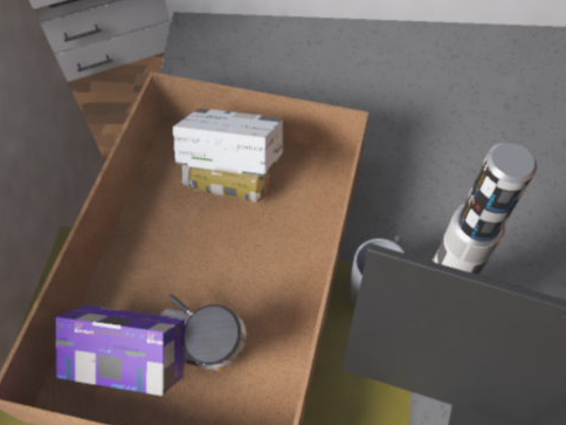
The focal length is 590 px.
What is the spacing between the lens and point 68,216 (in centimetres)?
161.2

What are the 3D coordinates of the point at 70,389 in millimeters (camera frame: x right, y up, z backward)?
(-319, -266, -900)

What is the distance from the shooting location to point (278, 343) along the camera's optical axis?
92.8 cm

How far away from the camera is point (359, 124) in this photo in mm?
1047

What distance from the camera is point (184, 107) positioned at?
1.13 metres

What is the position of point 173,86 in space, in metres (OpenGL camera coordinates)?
(-0.198, 0.230, -1.089)

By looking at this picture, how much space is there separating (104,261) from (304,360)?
0.38 m

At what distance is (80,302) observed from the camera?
972mm

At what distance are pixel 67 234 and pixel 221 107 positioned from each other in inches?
14.00

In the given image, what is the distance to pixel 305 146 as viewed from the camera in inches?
44.61

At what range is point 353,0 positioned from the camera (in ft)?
4.22

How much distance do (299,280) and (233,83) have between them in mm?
471

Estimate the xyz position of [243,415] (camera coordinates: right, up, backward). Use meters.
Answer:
(-0.058, -0.301, -0.872)

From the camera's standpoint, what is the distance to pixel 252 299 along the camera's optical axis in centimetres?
97.0

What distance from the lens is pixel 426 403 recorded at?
2.879ft

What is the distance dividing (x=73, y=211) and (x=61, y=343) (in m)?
0.86
